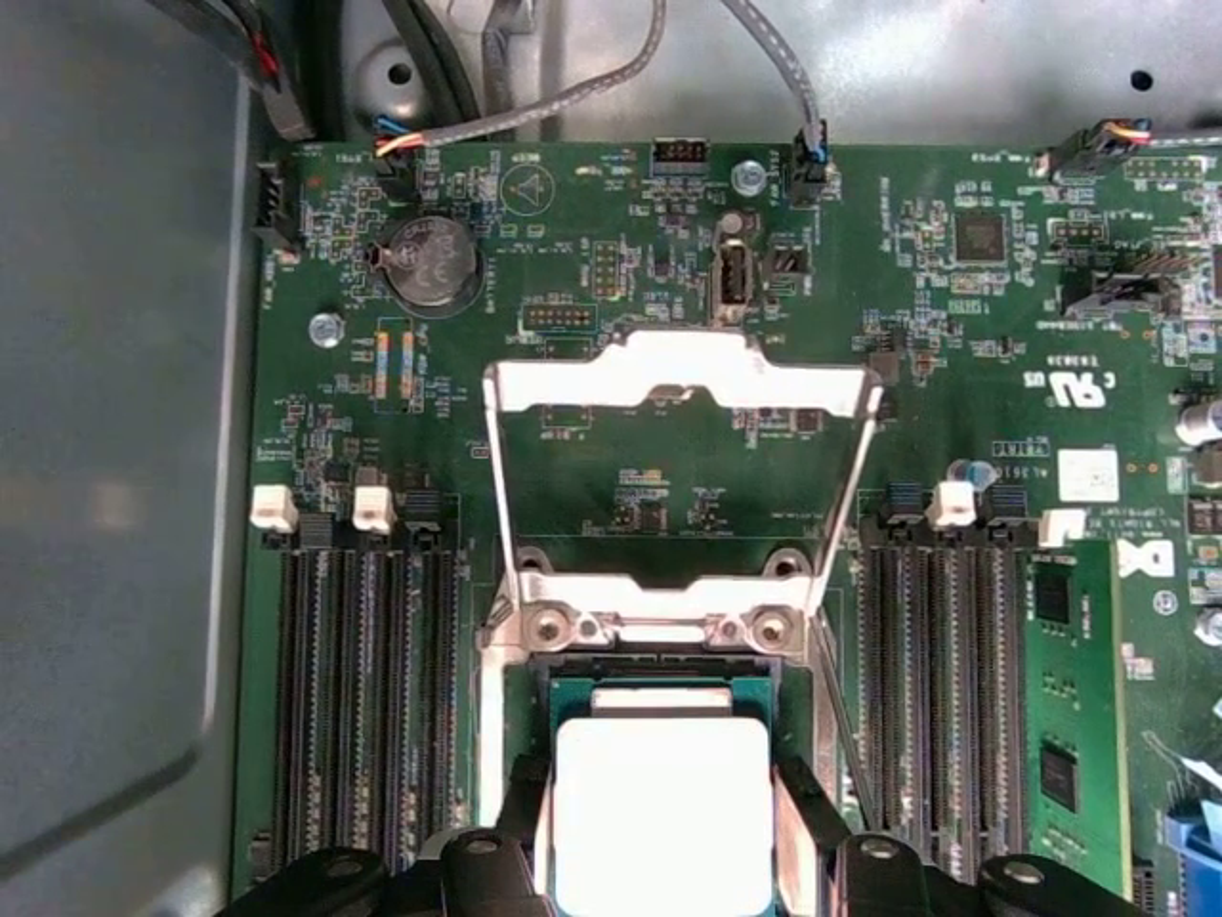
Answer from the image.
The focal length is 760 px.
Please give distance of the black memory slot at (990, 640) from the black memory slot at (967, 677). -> 0.4 in
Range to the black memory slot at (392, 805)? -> 6.2 in
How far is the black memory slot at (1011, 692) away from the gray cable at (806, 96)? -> 4.9 in
